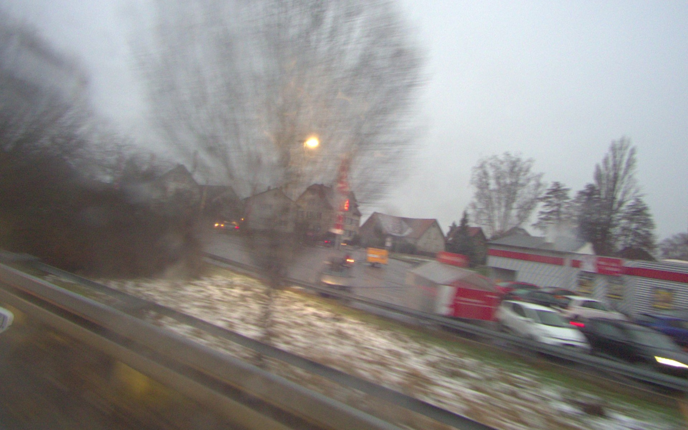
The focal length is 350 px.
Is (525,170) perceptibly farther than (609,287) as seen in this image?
Yes

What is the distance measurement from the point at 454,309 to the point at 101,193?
19.6m

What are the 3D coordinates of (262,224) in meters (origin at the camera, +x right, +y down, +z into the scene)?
(-1.47, -0.01, 6.29)

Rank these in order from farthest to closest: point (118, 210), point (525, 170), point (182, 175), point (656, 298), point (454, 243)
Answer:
1. point (525, 170)
2. point (454, 243)
3. point (656, 298)
4. point (118, 210)
5. point (182, 175)

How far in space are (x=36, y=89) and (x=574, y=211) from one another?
3254 inches

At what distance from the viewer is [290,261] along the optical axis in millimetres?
6419

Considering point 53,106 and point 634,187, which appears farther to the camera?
point 634,187

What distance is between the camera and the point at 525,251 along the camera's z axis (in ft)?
121

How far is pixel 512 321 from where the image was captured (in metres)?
14.5

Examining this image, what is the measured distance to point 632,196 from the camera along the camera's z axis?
242 ft

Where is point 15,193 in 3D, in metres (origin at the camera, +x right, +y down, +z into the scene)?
(-11.46, -1.05, 12.30)

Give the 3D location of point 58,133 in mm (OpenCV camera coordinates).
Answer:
(-9680, -2957, 11931)

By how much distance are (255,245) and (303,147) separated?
191 centimetres

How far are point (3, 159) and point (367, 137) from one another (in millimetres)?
13939

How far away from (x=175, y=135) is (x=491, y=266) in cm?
3869

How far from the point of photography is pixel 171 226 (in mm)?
19662

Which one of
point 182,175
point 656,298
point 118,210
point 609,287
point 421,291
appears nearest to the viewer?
point 182,175

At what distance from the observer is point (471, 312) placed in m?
14.0

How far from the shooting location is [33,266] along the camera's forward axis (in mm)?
15274

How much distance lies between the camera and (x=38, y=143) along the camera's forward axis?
11550 millimetres

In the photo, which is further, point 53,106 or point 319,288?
point 319,288

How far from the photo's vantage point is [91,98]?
40.8ft

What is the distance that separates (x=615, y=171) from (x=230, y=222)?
9297 cm
